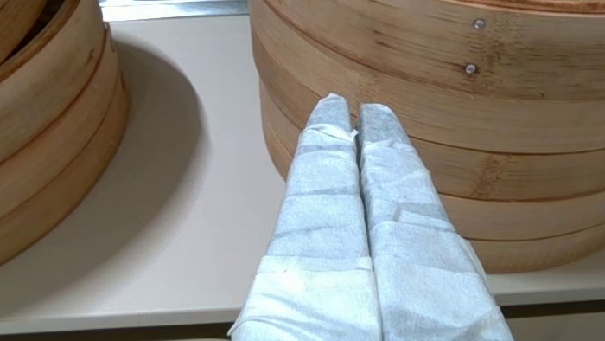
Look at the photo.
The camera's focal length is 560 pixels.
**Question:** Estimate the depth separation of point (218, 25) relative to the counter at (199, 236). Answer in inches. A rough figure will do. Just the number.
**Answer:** 5

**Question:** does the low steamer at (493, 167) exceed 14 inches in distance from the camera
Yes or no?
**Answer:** No

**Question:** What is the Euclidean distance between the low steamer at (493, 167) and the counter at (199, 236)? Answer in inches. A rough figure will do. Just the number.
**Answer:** 7

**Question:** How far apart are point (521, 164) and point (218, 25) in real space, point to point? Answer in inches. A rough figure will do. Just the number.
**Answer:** 12

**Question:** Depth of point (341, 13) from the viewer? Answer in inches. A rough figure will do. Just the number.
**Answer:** 9

